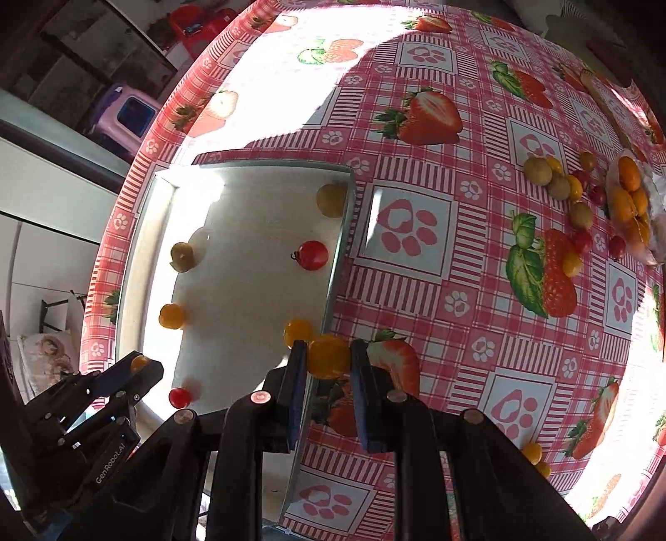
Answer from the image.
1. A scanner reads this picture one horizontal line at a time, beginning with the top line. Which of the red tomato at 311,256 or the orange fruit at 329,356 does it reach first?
the red tomato
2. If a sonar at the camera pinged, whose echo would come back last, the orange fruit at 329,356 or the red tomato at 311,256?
the red tomato
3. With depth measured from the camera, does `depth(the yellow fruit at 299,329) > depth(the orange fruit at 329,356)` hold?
yes
